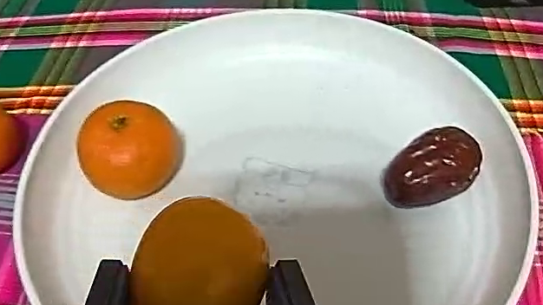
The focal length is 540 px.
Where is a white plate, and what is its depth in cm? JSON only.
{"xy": [291, 109], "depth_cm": 23.7}
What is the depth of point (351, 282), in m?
0.17
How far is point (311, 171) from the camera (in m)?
0.21
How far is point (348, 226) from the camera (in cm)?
19.1
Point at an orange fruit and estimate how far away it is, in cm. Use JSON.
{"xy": [127, 140], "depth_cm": 19.9}
